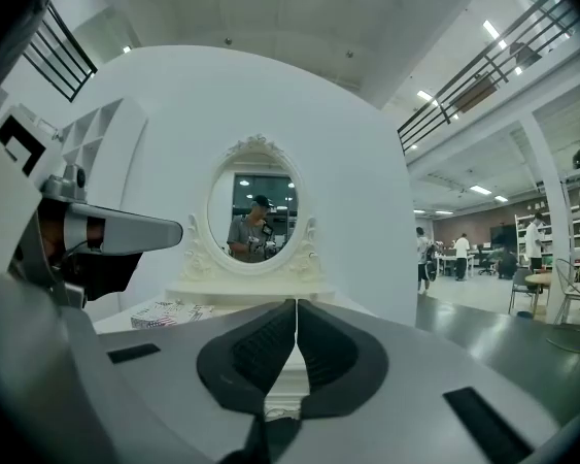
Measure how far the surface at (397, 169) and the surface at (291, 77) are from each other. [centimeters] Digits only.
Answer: 103.6
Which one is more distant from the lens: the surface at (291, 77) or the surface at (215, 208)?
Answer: surface at (291, 77)
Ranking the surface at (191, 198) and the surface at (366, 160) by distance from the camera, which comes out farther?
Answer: surface at (366, 160)
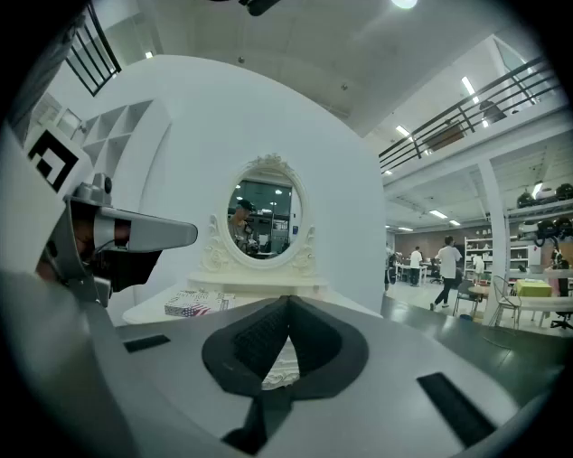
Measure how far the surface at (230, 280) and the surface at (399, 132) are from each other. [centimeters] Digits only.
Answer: 564.6
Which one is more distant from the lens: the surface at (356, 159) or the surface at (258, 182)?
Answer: surface at (356, 159)
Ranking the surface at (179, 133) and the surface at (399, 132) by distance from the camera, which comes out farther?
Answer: surface at (399, 132)
